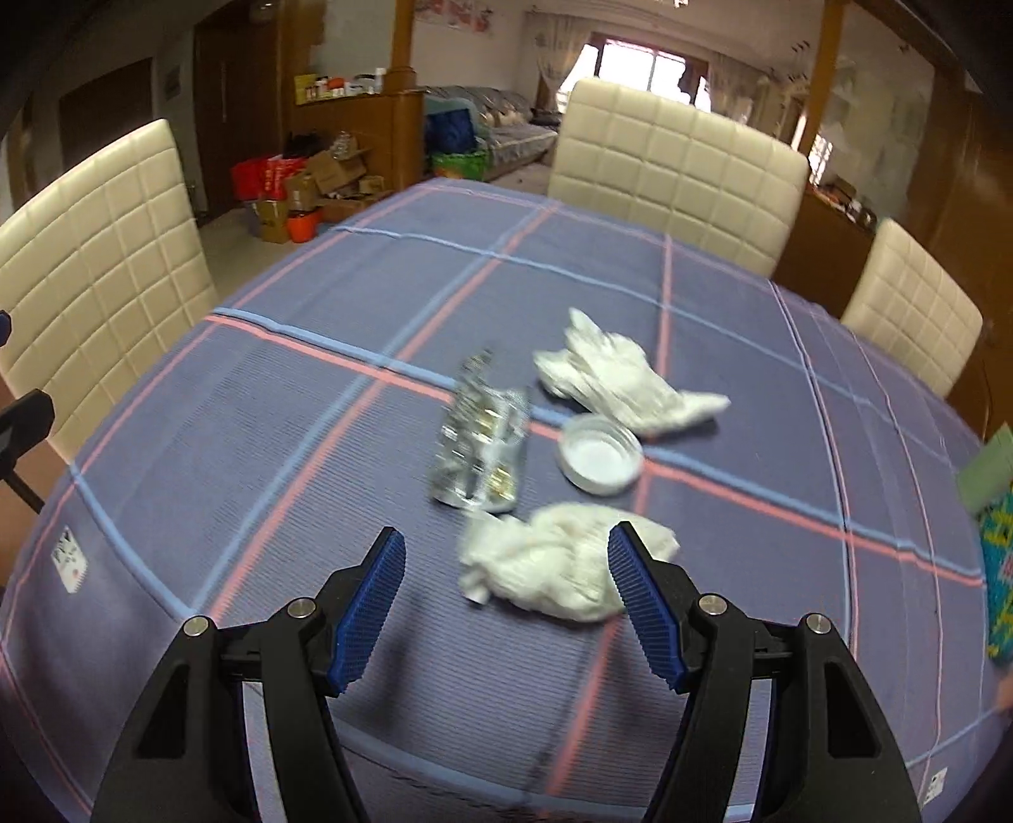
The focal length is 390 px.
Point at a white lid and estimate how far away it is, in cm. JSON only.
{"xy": [597, 453], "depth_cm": 18.5}
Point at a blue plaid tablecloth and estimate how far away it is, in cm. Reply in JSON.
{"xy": [254, 406], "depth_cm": 18.4}
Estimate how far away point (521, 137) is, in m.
2.971
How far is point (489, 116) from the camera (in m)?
3.176
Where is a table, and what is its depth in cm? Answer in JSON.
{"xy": [781, 422], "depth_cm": 22.6}
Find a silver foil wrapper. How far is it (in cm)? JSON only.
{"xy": [480, 444], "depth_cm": 17.4}
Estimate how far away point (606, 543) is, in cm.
13.4
